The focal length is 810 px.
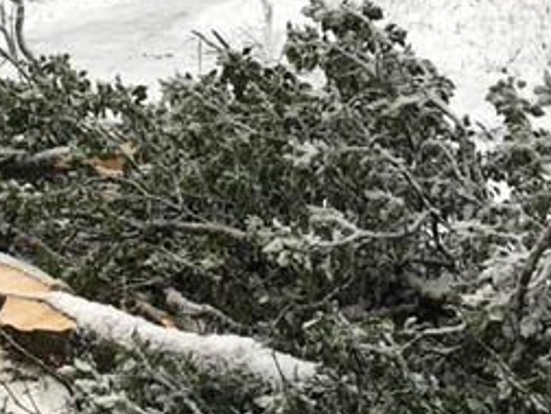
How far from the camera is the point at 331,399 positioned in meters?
2.11

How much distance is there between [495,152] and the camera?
9.55ft

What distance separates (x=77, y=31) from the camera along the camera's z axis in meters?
11.3

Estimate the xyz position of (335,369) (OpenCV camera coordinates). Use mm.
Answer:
(147, 418, 2140)

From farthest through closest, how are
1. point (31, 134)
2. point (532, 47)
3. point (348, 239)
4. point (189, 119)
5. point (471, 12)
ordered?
point (471, 12), point (532, 47), point (31, 134), point (189, 119), point (348, 239)

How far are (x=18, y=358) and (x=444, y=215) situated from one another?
1.74 metres

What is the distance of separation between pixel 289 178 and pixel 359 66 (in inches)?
18.3

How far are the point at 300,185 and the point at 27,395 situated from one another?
1.23 metres

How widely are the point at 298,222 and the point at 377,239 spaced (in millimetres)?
619

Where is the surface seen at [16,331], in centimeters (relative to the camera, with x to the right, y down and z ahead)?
(-107, 52, 321)

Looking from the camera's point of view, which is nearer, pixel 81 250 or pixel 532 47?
pixel 81 250

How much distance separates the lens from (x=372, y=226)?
2.76 meters

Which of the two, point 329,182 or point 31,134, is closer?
point 329,182

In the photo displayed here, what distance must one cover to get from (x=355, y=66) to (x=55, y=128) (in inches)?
72.3

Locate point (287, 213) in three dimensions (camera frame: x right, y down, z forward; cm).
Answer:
(4, 3, 323)

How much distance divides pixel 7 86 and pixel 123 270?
1.45 meters

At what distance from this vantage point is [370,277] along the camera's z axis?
110 inches

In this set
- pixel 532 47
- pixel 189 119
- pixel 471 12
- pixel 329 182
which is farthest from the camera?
pixel 471 12

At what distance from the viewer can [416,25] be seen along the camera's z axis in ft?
39.8

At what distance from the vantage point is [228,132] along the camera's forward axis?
316 cm

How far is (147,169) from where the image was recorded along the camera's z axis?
344 centimetres

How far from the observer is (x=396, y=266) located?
2.83m

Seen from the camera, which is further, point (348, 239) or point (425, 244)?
point (425, 244)
